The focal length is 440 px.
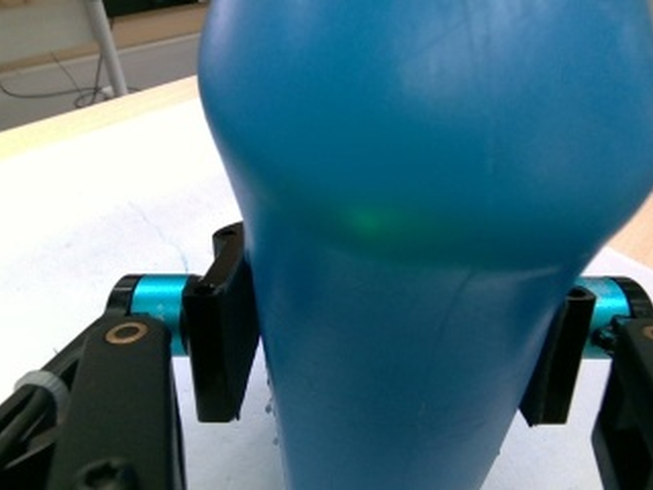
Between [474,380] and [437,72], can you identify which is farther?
[474,380]

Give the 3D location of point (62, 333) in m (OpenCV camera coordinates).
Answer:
(-0.125, 0.042, 0.210)

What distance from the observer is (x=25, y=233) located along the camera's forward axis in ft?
0.856

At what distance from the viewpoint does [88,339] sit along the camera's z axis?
68mm

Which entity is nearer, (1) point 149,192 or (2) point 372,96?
(2) point 372,96

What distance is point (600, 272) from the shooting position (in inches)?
9.81

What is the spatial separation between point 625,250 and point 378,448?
0.279 meters

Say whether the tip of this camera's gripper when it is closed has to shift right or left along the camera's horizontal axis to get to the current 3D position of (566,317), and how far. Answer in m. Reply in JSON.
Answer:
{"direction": "right", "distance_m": 0.033}

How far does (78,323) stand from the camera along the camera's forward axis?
0.704 feet

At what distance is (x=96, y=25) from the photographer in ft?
4.661

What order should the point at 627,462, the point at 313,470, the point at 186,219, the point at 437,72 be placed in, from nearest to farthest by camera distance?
the point at 437,72 < the point at 627,462 < the point at 313,470 < the point at 186,219

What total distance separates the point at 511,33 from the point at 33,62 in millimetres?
2431

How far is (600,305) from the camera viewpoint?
0.083 m

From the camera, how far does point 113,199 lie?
0.942 ft

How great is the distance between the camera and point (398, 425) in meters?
0.075

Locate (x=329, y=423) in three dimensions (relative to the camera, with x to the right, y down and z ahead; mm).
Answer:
(1, 32, 79)

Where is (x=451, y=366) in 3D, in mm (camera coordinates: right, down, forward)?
(18, 18, 65)

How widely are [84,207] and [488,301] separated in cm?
28.6

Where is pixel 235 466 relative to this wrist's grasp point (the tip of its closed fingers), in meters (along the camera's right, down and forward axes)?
(-0.045, 0.077, 0.054)

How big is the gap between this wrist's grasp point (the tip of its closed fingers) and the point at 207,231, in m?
0.174

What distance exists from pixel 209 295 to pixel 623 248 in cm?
30.1

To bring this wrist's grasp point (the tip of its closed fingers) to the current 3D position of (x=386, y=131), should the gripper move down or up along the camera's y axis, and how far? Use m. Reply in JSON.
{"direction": "up", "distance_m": 0.019}

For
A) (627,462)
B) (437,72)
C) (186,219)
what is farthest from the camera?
(186,219)

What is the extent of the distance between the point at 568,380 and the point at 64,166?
33.8cm

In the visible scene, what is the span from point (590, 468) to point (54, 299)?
0.837 feet

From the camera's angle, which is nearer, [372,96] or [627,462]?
[372,96]

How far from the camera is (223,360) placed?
3.29 inches
